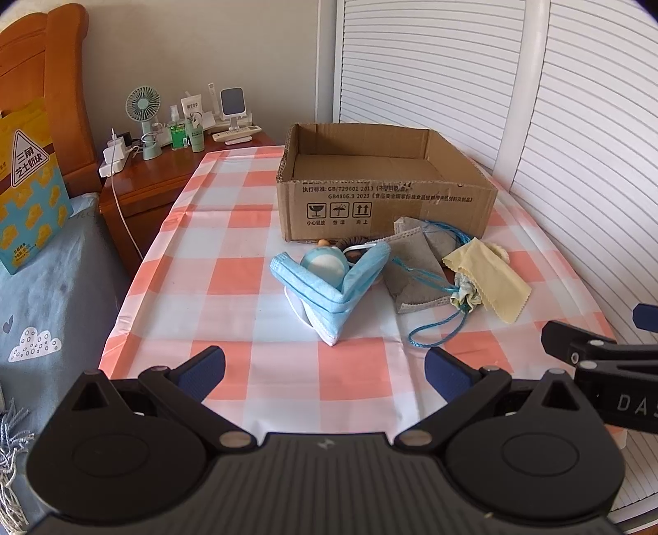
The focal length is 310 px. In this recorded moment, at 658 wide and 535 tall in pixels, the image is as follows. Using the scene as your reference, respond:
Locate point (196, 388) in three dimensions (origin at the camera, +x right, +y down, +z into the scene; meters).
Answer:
(-0.048, 0.043, 0.103)

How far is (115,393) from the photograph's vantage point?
65mm

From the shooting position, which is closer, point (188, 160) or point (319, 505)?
point (319, 505)

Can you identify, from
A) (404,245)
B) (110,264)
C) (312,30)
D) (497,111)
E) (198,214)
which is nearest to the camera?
(404,245)

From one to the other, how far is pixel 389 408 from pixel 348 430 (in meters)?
0.035

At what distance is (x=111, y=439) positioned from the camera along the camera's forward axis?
1.87 inches

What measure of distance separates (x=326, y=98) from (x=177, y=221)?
894 mm

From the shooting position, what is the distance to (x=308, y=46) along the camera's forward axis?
2.841 feet

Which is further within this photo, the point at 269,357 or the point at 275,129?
the point at 275,129

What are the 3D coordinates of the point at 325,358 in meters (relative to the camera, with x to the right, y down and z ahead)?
(0.000, 0.066, 0.239)

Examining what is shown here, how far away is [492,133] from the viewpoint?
20.58 inches

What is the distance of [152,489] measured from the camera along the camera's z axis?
38mm

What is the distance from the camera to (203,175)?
1.567 feet

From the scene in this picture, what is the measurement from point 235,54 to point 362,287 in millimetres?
967

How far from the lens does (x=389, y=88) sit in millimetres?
754

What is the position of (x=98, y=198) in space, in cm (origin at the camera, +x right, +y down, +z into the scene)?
(-58.1, -19.6, 61.2)

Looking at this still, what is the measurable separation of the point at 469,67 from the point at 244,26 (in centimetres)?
71.2

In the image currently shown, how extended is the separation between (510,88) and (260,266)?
22.36 inches

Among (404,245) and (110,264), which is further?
(110,264)

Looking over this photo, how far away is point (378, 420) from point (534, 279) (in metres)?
0.253

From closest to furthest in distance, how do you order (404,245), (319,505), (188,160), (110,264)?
(319,505) < (404,245) < (110,264) < (188,160)

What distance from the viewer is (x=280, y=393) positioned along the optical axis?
21.5cm

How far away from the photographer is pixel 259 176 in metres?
0.469
